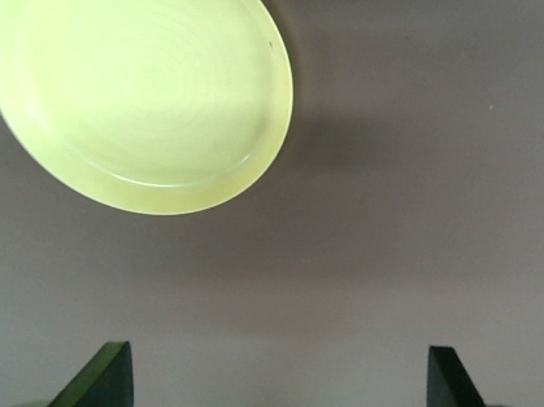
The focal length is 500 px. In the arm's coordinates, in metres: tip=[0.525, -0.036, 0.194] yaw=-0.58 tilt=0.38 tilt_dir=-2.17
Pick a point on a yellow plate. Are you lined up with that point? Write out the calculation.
Yellow plate: pixel (139, 70)
Spot straight below the gripper: (298, 123)
Error right in the image ≈ -0.100 m
Error up in the image ≈ 0.038 m
Image right, in the arm's axes = (cos(yaw), sin(yaw)) = (cos(-0.58), sin(-0.58)) = (0.836, -0.548)
Image up, in the arm's axes = (-sin(yaw), cos(yaw)) = (0.548, 0.836)
Move = error right × image right + error up × image up = -0.100 × (0.836, -0.548) + 0.038 × (0.548, 0.836) = (-0.063, 0.087) m
Goal = tip + move = (0.525, -0.036) + (-0.063, 0.087) = (0.462, 0.051) m
Length of the move = √((-0.063)² + 0.087²) = 0.107 m
Lined up (within 0.02 m)? 0.107 ≥ 0.02, so no
